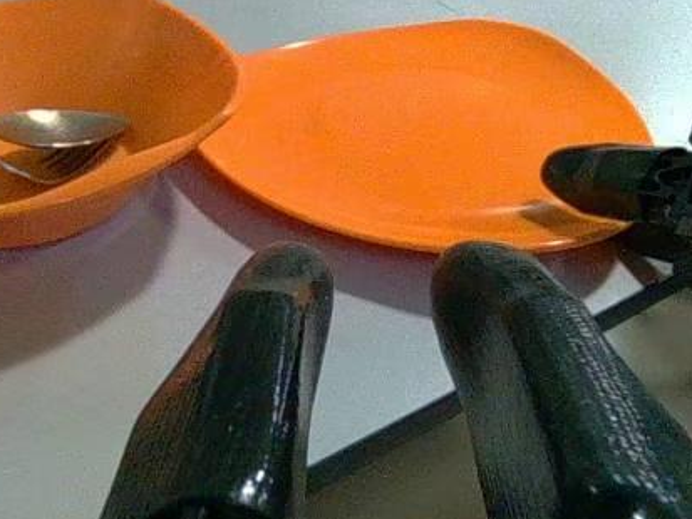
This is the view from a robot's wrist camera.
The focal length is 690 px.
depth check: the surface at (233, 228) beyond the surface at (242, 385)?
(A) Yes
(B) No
A
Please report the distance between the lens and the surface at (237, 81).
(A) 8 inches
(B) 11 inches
B
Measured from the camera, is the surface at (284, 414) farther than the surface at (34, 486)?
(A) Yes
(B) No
B
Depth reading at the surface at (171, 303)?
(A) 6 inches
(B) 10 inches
B
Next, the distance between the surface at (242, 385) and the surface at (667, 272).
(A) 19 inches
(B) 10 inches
B
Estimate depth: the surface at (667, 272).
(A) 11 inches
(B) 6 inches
A
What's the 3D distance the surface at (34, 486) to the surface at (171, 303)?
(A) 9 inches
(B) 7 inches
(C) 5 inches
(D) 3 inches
D
